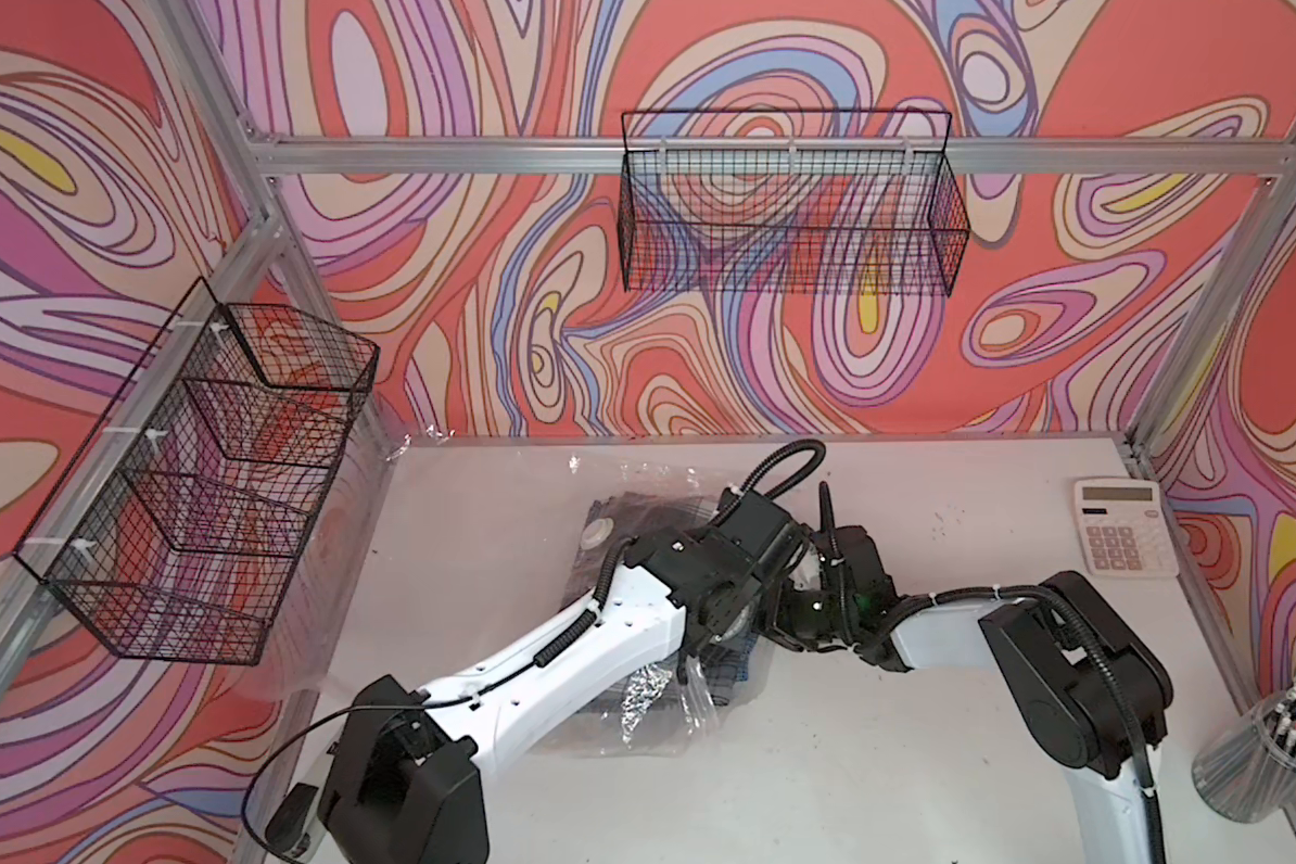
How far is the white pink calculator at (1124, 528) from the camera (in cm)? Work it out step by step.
Real span ≈ 12.5 cm
Edge pixels: (1080, 535), (1168, 520)
Span in the image = √((1168 - 1080)² + (535 - 520)²) = 89 px
Focal length ≈ 800 px
Depth = focal length × real span / span in the image = 800 × 12.5 / 89 = 112.4 cm
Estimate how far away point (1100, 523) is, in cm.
109.2
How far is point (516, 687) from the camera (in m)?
0.485
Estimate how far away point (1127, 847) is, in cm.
60.3
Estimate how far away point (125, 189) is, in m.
0.742
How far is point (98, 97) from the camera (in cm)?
71.1
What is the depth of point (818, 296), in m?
1.090
